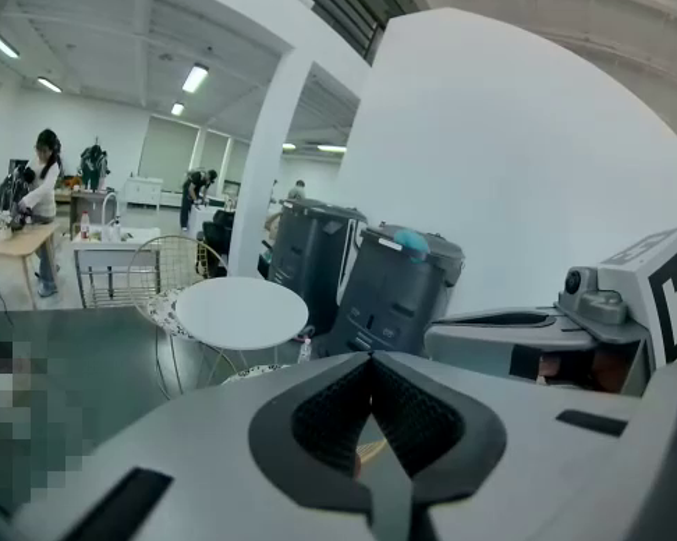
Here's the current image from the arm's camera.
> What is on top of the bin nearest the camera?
Something blue
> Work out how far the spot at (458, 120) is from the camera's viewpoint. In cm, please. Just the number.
127.2
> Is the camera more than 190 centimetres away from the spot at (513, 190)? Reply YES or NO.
NO
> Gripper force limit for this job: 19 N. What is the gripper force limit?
The gripper force limit is 19 N.
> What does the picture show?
A grey gripper's view of a white-walled workroom with furniture, bins and people working in the background.
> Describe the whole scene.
A wide-angle view from a gripper shows a bright indoor workspace with white walls and ceiling lights. A round table, wire chairs and two large dark bins stand in the middle, with a sink beyond them. A few people are working at tables in the background.
